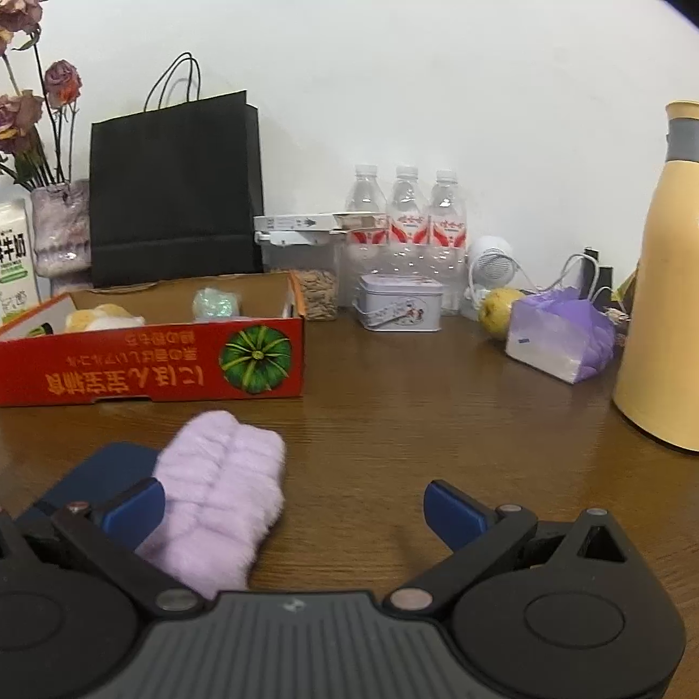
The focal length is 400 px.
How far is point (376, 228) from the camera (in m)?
0.518
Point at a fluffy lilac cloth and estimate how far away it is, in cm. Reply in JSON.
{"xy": [222, 495], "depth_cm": 16.5}
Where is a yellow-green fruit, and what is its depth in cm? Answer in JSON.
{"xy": [499, 312], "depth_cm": 44.6}
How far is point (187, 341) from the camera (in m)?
0.315
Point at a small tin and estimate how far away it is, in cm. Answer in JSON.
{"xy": [400, 309], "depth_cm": 49.7}
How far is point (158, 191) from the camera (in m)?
0.486
